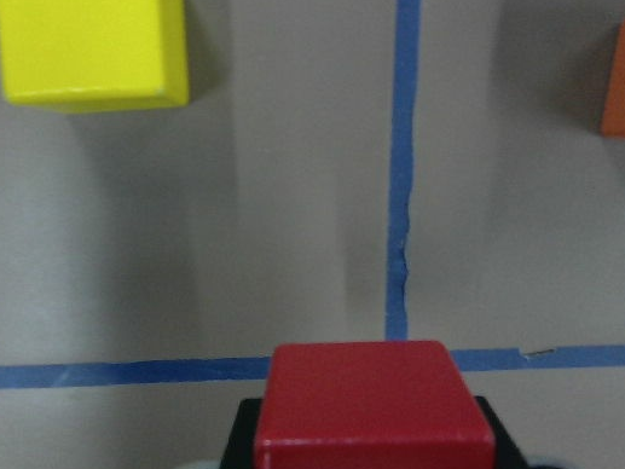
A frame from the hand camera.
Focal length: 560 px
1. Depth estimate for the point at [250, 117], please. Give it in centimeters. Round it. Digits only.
22
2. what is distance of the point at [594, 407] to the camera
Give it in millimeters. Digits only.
248
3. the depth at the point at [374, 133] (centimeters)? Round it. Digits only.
23
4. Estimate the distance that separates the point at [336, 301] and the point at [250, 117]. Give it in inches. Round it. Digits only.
3
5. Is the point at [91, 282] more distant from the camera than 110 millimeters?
yes
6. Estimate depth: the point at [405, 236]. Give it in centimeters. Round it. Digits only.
23
